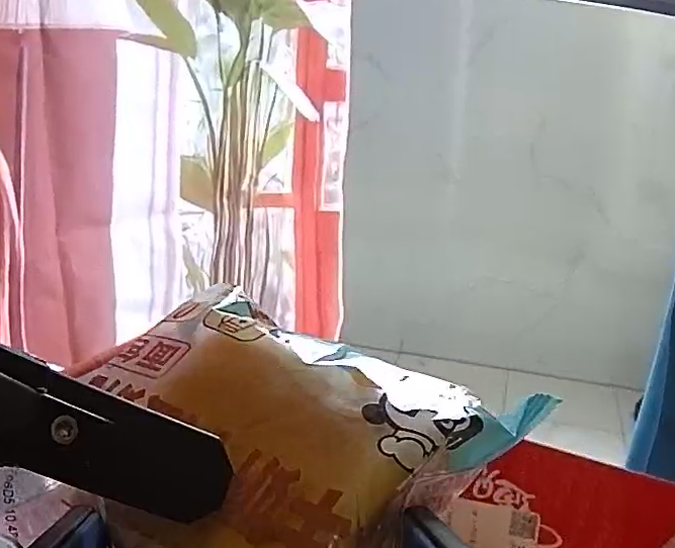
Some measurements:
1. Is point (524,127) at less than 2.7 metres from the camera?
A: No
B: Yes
B
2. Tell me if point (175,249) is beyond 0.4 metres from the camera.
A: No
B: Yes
B
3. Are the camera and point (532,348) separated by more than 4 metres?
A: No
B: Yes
A
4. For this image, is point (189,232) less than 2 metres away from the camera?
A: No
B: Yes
B
